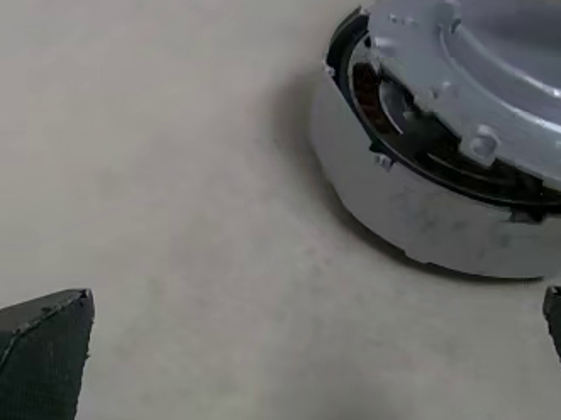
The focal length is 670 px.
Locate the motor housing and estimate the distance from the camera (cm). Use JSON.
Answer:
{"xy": [465, 207], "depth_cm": 15.8}

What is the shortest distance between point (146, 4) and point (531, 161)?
0.143m

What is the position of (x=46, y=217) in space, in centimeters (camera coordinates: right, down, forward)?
(-5.9, 0.2, 16.6)

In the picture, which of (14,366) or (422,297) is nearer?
(14,366)

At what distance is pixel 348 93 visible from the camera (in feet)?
0.573

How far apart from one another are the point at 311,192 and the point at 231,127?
0.032 m

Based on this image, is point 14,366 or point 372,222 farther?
point 372,222

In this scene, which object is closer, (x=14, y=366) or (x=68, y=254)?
(x=14, y=366)

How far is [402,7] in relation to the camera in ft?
0.602

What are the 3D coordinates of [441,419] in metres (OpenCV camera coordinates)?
(0.036, 0.047, 0.148)

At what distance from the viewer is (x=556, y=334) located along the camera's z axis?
10.2 centimetres

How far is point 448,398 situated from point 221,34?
5.51 inches

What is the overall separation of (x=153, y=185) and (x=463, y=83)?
0.273 ft

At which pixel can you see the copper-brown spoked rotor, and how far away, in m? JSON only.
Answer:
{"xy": [388, 114], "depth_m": 0.172}

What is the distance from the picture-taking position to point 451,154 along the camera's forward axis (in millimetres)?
163

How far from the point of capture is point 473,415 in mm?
149

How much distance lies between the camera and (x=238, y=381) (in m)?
0.144

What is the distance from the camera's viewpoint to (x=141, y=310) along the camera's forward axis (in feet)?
0.500

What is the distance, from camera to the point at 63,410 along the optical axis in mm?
86
